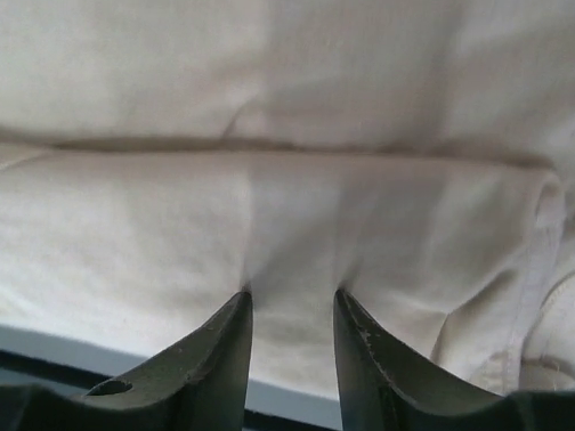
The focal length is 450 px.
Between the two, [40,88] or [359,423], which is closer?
[359,423]

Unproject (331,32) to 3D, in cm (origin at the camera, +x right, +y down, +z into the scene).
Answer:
(1.0, -4.2, 10.5)

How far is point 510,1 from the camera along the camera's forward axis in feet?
0.301

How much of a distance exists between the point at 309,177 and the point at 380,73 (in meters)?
0.033

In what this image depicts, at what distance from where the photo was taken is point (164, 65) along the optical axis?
12.2 cm

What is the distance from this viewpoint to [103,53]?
0.407ft

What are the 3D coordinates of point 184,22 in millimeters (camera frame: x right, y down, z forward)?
(-25, -48, 113)

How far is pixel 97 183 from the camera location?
5.60 inches

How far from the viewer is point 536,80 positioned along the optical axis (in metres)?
0.100

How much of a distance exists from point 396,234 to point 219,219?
0.053 metres

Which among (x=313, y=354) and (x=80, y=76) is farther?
(x=313, y=354)

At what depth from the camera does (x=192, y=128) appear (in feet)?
0.434

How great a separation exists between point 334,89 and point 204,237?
6.2 centimetres

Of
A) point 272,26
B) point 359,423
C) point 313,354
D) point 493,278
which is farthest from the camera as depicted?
point 313,354

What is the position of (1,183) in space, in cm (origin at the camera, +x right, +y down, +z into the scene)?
(-9.3, -1.1, 14.9)

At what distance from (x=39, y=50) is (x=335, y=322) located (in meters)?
0.116

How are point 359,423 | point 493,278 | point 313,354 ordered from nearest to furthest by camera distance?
point 359,423
point 493,278
point 313,354

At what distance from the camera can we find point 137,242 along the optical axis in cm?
15.1

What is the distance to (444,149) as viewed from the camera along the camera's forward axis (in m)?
0.117

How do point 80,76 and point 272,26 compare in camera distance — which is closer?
point 272,26

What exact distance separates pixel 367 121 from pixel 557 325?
4.14 inches

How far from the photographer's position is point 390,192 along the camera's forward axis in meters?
0.122

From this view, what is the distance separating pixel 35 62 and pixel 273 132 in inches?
2.77
